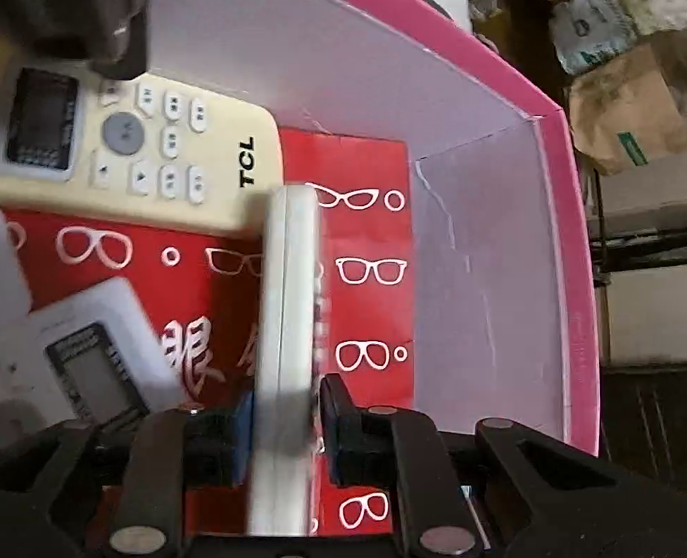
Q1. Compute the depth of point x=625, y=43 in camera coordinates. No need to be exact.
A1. ~112 centimeters

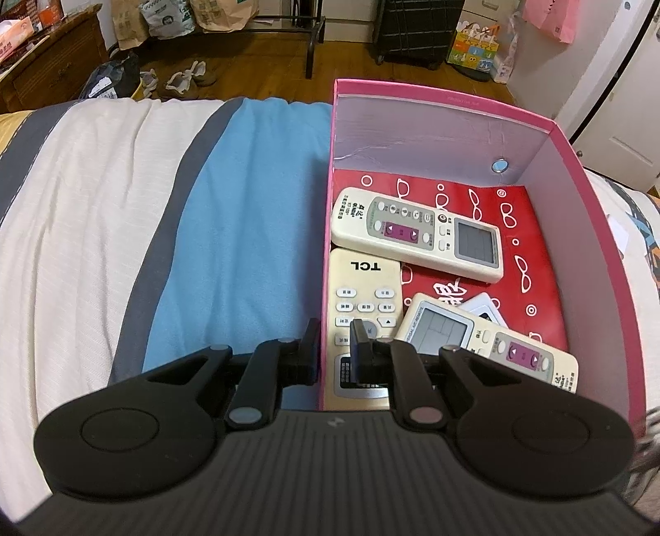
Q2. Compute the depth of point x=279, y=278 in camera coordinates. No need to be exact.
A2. ~24 centimeters

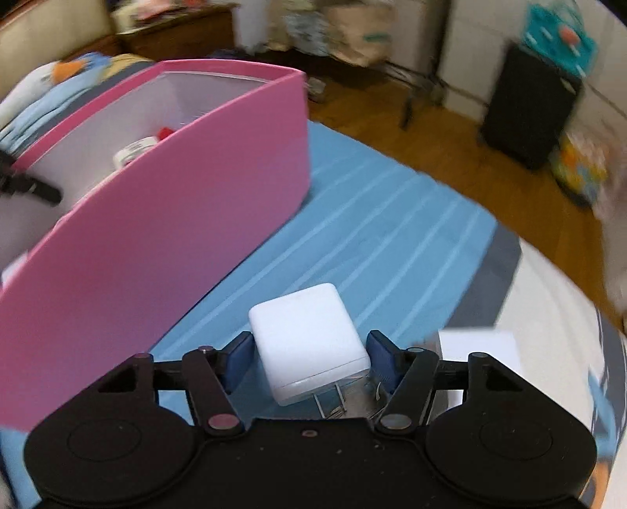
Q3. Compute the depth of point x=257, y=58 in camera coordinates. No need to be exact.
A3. ~132 centimeters

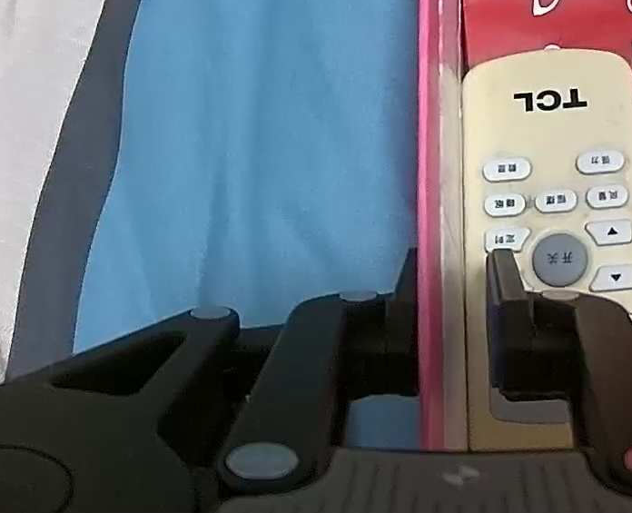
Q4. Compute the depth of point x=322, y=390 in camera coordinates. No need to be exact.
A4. ~8 centimeters

